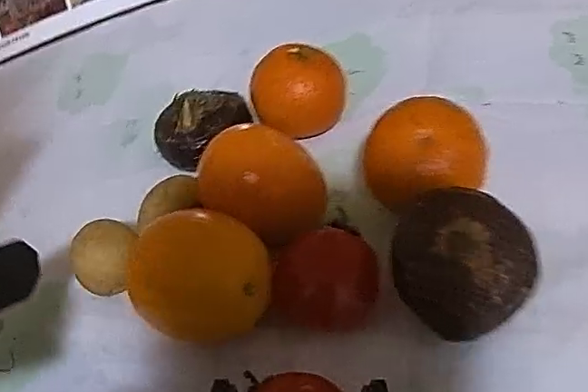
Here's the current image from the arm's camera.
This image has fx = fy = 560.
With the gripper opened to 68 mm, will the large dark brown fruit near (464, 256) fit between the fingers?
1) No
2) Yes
2
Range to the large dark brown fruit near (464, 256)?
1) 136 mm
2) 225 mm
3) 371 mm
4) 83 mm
1
